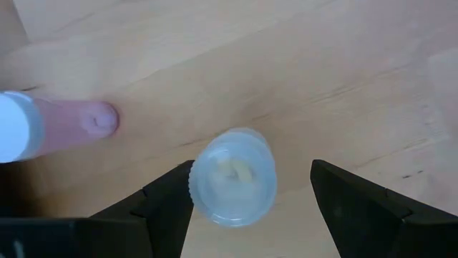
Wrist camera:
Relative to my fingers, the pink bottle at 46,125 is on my left.
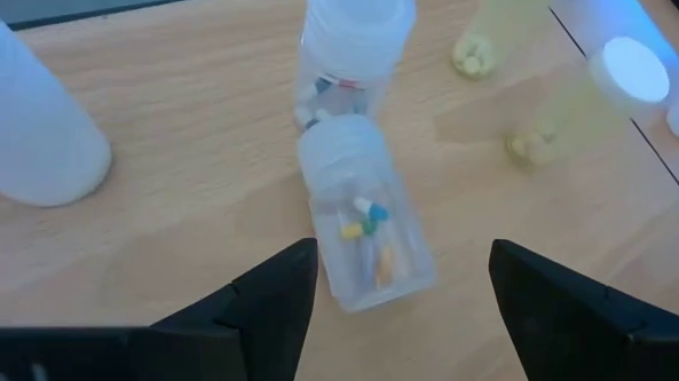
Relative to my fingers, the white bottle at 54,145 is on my left.
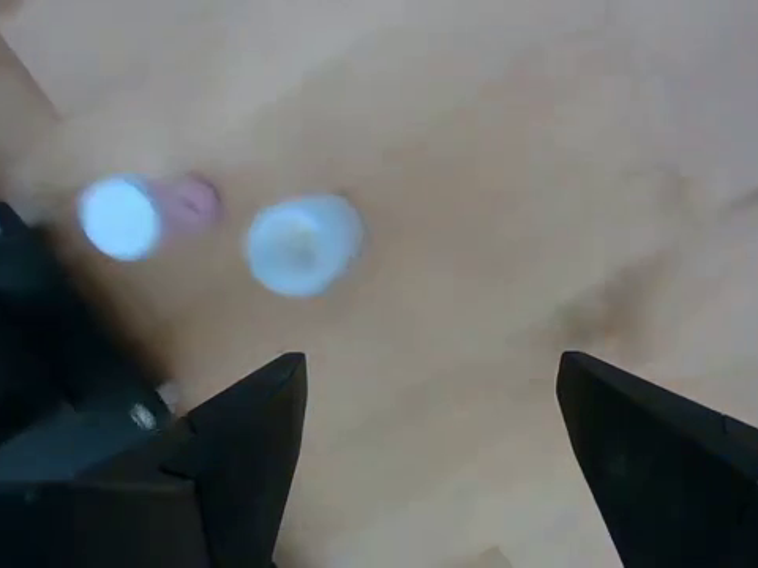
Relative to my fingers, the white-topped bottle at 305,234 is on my left.
